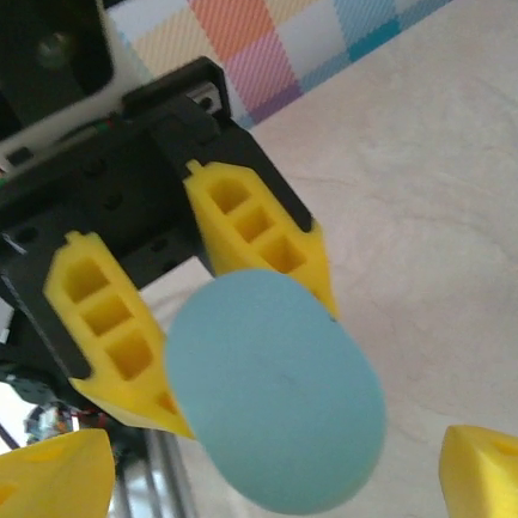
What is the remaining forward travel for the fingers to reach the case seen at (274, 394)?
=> 1.0 cm.
